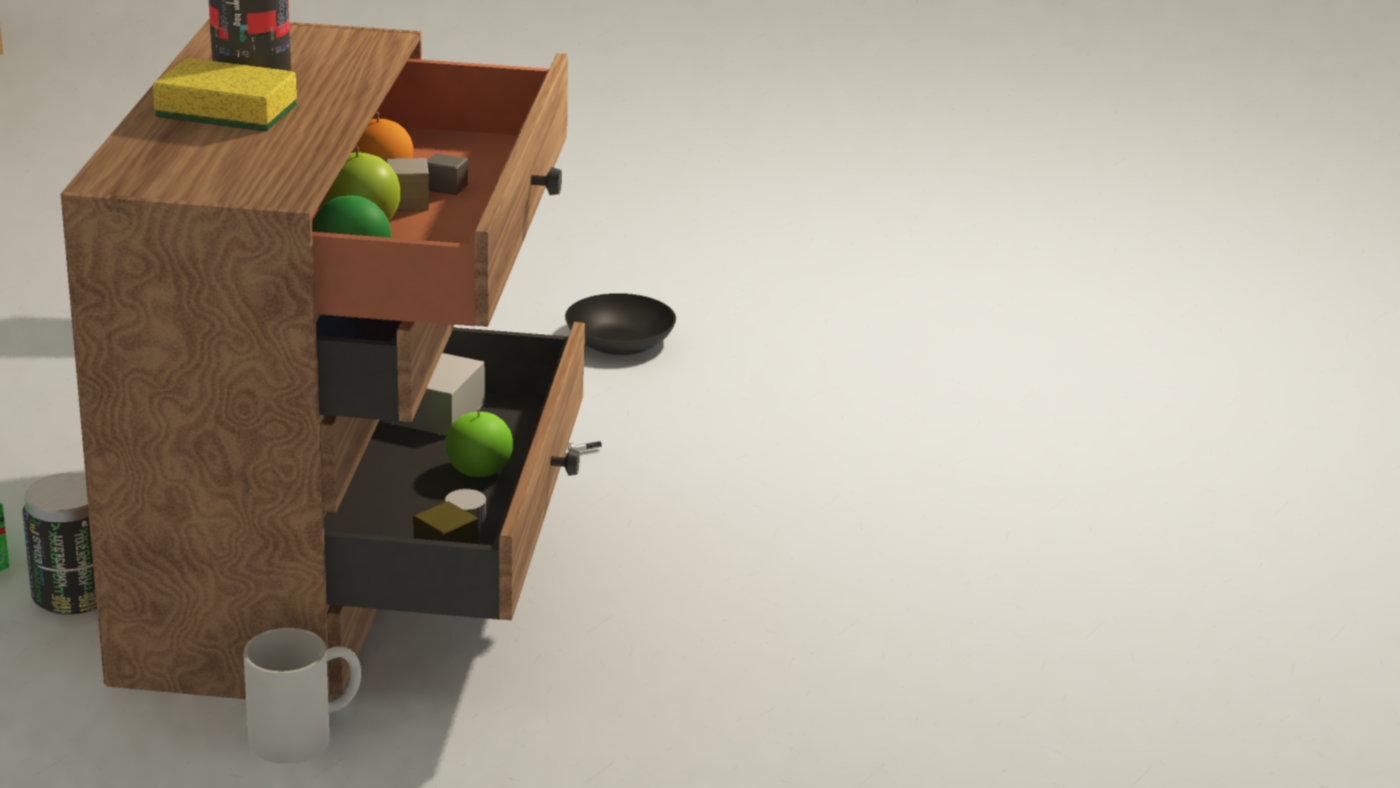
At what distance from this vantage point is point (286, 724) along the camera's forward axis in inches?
91.61

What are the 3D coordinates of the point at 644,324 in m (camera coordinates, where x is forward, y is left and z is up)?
(3.172, 0.070, 0.087)

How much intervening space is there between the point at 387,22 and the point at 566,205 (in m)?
0.80

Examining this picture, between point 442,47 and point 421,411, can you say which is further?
point 442,47

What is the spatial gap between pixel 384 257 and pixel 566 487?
25.93 inches

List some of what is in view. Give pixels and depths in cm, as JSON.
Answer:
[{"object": "mug", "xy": [292, 693], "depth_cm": 231.3}, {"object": "jar", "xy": [59, 544], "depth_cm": 251.1}]

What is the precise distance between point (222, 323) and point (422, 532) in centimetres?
31.9

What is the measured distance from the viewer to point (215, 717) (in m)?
2.41

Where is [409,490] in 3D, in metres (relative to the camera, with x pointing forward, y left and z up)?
(2.580, 0.297, -0.099)

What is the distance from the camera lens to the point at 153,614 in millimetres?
2402

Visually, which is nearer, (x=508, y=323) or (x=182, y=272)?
(x=182, y=272)

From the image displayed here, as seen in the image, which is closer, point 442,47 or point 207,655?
point 207,655

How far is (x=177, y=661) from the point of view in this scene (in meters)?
2.42

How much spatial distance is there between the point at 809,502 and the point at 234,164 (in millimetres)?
826

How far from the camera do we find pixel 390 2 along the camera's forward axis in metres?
4.25

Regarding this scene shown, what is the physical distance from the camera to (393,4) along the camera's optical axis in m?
4.24

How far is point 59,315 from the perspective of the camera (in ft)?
10.36

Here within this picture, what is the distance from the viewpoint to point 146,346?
2.27 meters
